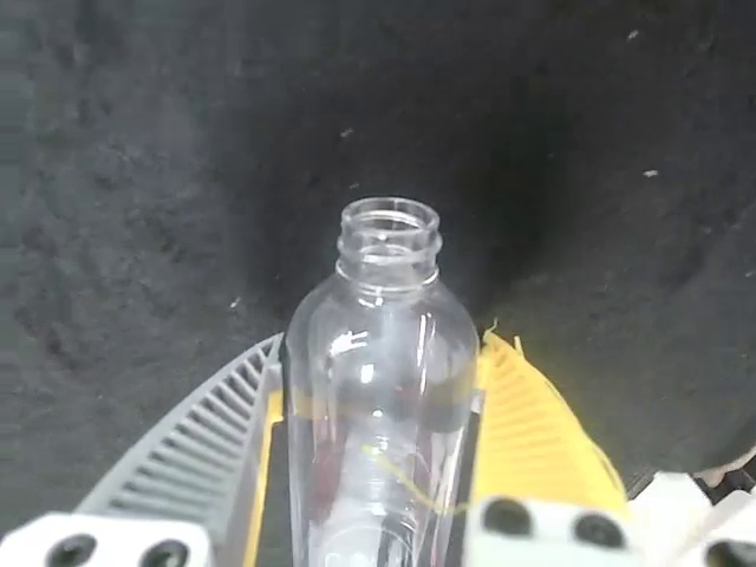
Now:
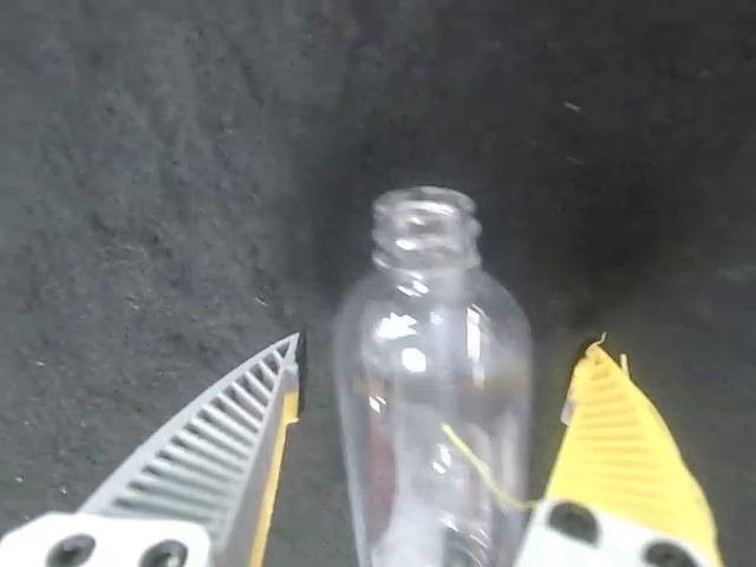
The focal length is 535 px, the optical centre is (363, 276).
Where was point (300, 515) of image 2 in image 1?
hidden
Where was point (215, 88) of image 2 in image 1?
out of view
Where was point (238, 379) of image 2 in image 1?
on the gripper
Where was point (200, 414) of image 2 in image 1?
on the gripper
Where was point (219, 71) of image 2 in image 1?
out of view
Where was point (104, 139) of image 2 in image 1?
out of view
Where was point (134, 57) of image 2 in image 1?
out of view
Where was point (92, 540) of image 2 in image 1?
on the gripper
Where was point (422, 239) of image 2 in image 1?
moved
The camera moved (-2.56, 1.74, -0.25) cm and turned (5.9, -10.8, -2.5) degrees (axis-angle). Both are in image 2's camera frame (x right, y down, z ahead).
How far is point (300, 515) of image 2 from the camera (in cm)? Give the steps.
In image 1: hidden, so can't triangulate
Depth by eye ~ 16.0 cm
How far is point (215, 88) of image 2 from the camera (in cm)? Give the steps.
In image 1: out of view, so can't triangulate
Depth by eye ~ 11.2 cm
